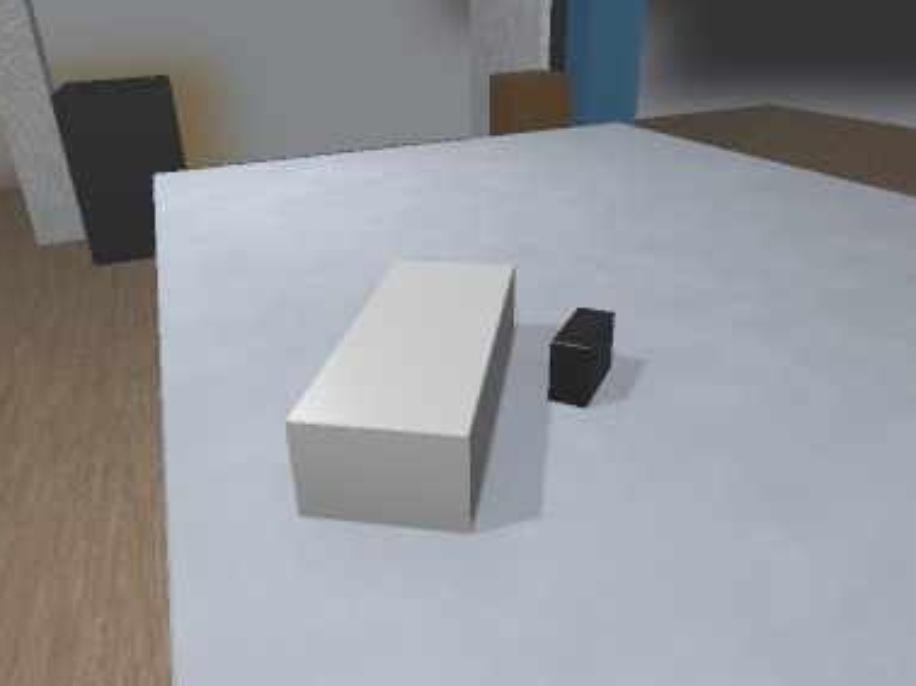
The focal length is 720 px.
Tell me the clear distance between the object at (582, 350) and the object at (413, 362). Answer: roughly 28 mm
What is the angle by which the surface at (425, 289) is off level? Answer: roughly 0 deg
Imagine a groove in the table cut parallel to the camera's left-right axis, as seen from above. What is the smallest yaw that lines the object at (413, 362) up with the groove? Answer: roughly 81 deg
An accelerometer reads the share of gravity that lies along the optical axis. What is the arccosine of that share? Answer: roughly 64 deg
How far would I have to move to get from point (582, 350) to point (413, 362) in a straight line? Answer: roughly 103 mm
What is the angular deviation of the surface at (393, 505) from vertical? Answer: roughly 0 deg
